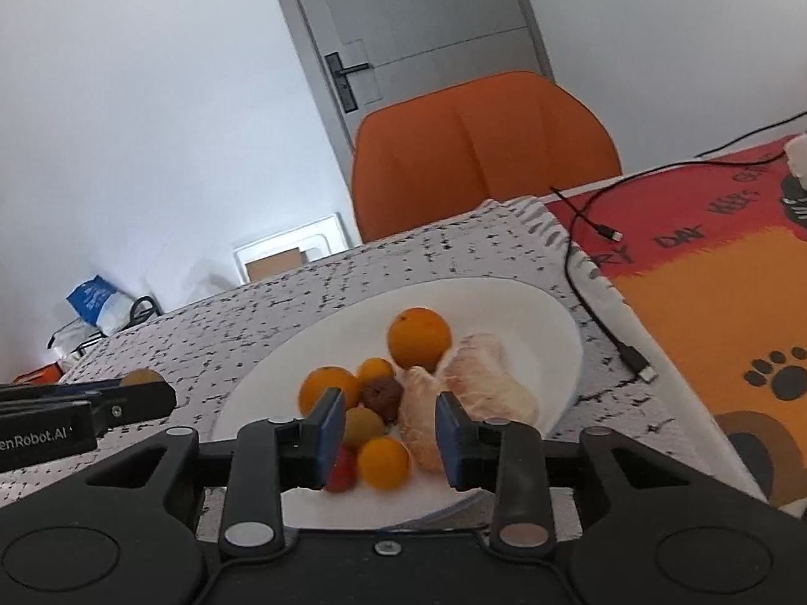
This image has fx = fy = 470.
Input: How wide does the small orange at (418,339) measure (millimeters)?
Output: 36 mm wide.
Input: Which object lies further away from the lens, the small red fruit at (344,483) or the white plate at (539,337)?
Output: The farther one is the white plate.
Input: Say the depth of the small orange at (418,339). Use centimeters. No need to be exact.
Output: About 27 cm from the camera.
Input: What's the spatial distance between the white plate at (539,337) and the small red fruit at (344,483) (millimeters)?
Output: Just about 127 mm.
